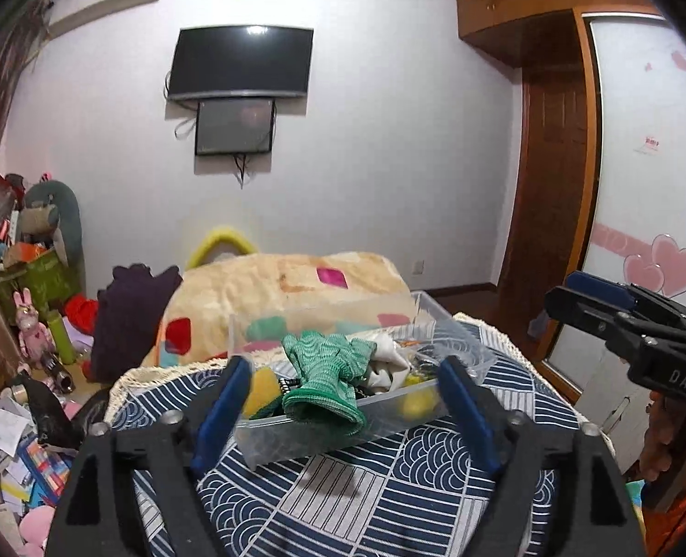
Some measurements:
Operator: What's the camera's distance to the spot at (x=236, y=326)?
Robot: The depth is 0.30 m.
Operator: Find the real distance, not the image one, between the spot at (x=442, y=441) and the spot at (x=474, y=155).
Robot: Looks like 2.05 m.
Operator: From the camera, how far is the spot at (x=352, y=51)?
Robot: It's about 1.24 m away.
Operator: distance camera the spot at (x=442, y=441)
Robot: It's about 0.24 m away.
